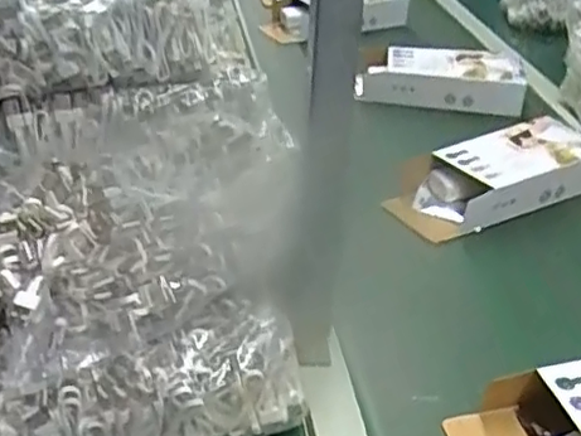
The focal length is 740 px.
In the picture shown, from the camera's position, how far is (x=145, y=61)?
1.904 ft

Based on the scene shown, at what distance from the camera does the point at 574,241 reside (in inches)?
31.57

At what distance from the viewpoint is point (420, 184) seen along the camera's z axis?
2.645 ft

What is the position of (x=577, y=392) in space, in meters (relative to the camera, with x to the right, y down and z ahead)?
(0.202, 0.123, 0.516)

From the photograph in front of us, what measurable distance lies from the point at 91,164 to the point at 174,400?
179mm

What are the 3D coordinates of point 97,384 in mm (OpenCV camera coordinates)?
(-120, 104, 460)

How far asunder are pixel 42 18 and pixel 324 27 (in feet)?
0.690

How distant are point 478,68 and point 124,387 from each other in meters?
0.738

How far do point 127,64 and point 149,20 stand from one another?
0.039 meters

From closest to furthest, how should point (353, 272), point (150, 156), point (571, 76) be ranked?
point (150, 156) → point (353, 272) → point (571, 76)

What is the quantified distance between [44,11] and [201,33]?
11.9 centimetres

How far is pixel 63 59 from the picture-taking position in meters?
0.548

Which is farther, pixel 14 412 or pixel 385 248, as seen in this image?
pixel 385 248

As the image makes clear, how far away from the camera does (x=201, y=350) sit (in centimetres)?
48.0

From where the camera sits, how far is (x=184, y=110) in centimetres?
59.8

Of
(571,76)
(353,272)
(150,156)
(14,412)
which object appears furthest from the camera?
(571,76)

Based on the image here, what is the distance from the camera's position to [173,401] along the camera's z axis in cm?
46.4

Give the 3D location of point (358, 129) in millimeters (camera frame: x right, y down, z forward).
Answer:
(95, -125, 1033)

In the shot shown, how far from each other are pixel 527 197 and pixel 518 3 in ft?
2.035

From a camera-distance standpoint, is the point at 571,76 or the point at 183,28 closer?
the point at 183,28

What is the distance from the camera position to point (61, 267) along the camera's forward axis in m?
0.464

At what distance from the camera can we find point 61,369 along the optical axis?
0.454 m

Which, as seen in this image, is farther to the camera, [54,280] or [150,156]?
[150,156]
